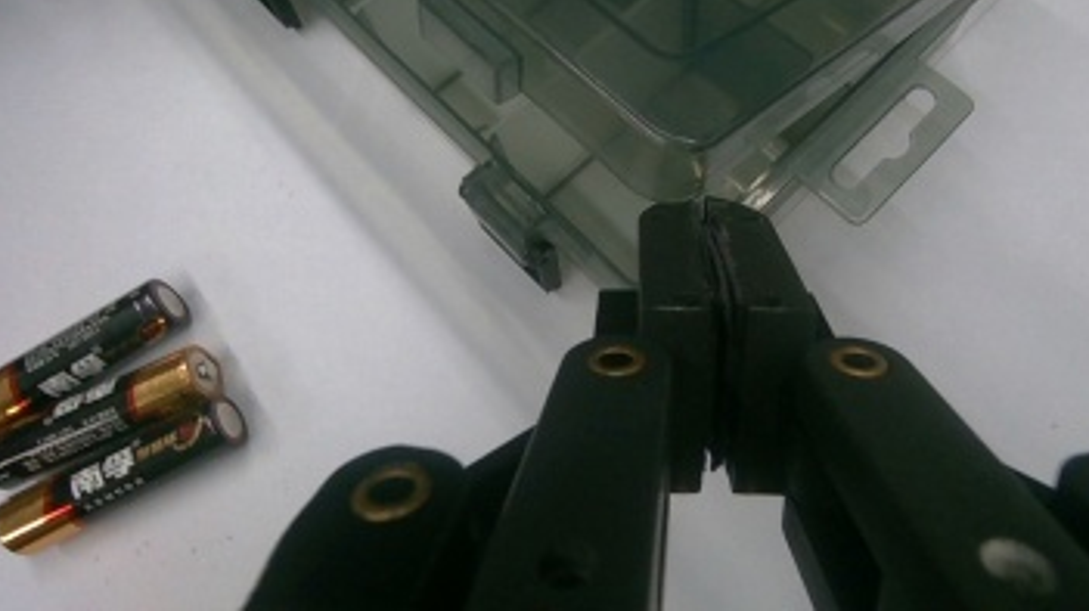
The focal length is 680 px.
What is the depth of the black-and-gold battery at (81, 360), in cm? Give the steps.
Actual span ≈ 1.2 cm
Edge pixels: (65, 332), (92, 378)
Span in the image = √((92 − 65)² + (378 − 332)²) = 53 px
Distance = focal length × actual span / span in the image = 680 × 1.2 / 53 = 15.4 cm
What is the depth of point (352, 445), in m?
0.159
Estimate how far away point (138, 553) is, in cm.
15.2
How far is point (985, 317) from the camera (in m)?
0.165
